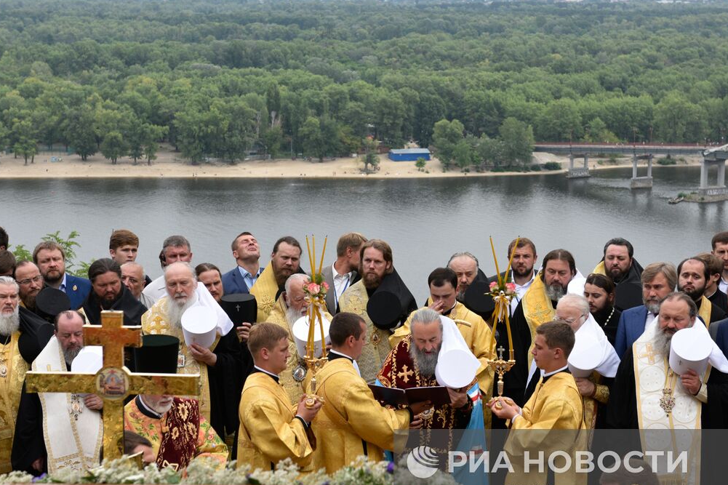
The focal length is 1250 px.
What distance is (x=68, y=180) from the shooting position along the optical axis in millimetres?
73389

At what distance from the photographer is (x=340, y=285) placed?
7633mm

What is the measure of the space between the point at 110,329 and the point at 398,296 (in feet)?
10.7

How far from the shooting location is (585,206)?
219 feet

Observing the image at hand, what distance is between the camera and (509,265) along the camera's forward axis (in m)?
6.80

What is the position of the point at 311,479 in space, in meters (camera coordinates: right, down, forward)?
(-0.12, 0.55, 2.93)

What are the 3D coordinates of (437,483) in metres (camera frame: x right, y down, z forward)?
(0.16, 0.54, 2.80)

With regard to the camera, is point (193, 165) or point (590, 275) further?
point (193, 165)

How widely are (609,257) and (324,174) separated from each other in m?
70.2

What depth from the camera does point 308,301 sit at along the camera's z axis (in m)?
6.00

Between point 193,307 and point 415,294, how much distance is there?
36.6 meters

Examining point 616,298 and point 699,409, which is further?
point 616,298

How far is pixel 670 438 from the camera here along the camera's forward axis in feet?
18.6

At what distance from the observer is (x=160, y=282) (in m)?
7.49

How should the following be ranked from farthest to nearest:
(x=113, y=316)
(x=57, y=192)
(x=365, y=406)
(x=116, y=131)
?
(x=116, y=131)
(x=57, y=192)
(x=365, y=406)
(x=113, y=316)

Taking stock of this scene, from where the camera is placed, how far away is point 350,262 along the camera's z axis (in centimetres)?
755

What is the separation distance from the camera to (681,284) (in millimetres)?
6590

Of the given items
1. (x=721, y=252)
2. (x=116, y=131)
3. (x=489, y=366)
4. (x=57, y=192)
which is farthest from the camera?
(x=116, y=131)

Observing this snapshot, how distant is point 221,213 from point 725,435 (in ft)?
177

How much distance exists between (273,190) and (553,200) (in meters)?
15.4

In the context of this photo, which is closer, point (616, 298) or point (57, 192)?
point (616, 298)

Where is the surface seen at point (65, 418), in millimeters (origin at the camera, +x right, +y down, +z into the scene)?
(-1335, 786, 5633)

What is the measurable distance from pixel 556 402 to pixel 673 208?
215ft
